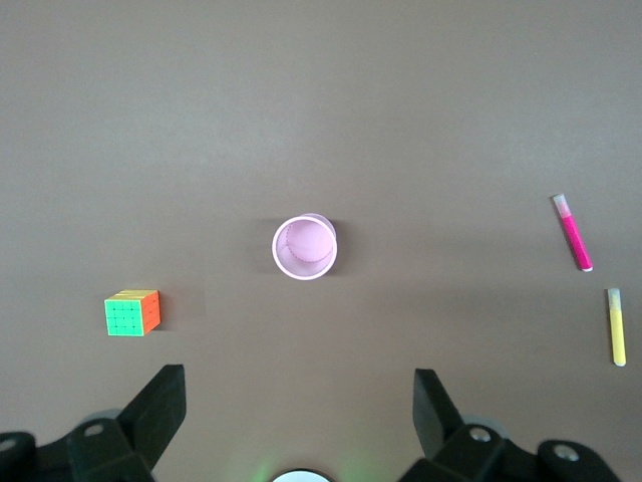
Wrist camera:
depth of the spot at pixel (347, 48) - 589 millimeters
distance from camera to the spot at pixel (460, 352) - 653 millimeters
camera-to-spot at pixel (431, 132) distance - 601 millimeters
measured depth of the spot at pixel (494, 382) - 658 millimeters
